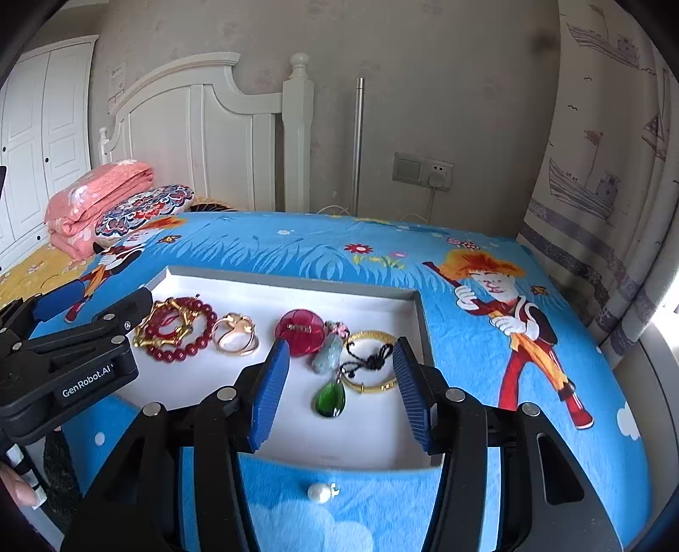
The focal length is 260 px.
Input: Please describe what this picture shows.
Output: Black robotic grippers are positioned around a shallow white tray of jewellery resting on a blue bed cover with cartoon figures, in a bedroom with a white headboard and patterned curtains.
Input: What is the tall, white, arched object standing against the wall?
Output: A headboard
Input: What's farther from the viewpoint: point 137,203 or point 158,168? Answer in a sentence.
Output: In terms of distance to the camera, between point 137,203 and point 158,168 the larger belongs to point 158,168.
Input: Estimate the camera's range to the bed seen at 467,339. Give it in inches. Answer in a sentence.
Output: The picture puts the bed seen at 467,339 at a depth of 9.4 inches.
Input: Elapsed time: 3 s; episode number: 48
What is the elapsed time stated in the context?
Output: The elapsed time is 3 seconds.
Input: Give the depth of the point seen at 319,493 relative to the camera. Give it in inches. Answer in a sentence.
Output: The range from the camera to the point seen at 319,493 is 4.5 inches.
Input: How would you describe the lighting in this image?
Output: Bright, even indoor lighting
Input: depth from camera for point 153,176
Give it in inches. Answer in a sentence.
Output: The picture puts point 153,176 at a depth of 37.3 inches.
